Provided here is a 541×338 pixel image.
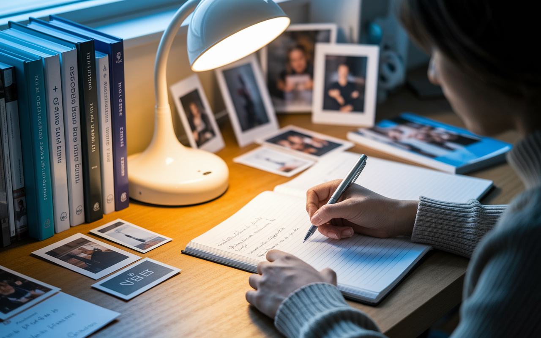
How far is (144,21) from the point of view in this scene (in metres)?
1.34

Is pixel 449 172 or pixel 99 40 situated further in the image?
pixel 449 172

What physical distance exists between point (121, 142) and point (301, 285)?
511mm

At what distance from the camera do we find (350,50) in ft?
5.12

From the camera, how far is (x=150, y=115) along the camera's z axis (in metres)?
1.34

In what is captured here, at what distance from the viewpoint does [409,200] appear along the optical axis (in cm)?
102

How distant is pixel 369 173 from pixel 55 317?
76 cm

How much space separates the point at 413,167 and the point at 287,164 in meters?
0.31

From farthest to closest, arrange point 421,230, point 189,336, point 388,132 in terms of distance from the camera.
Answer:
point 388,132 → point 421,230 → point 189,336

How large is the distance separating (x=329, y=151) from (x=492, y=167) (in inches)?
16.5

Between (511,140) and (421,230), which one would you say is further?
(511,140)

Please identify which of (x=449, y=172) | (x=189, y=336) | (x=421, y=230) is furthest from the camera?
(x=449, y=172)

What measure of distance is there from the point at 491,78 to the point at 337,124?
3.35 feet

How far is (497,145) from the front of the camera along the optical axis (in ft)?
4.59

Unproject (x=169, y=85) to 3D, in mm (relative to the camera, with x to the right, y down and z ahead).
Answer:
(-279, -231, 1396)

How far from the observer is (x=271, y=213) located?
3.35 ft

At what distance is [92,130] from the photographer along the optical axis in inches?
38.3

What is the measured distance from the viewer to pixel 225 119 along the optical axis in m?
1.57

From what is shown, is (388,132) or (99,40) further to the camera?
(388,132)

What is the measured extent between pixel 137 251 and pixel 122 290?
126 millimetres

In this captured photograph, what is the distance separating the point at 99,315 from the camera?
73 cm

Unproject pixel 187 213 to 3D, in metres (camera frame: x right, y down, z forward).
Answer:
(-0.17, 0.09, 1.06)

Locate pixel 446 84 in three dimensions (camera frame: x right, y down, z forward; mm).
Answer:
(220, -106, 629)
